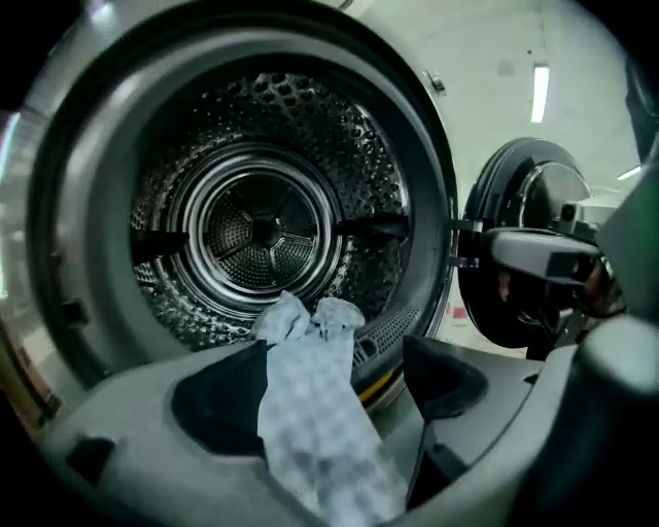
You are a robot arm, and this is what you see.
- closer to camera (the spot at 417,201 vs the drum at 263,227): The spot at 417,201
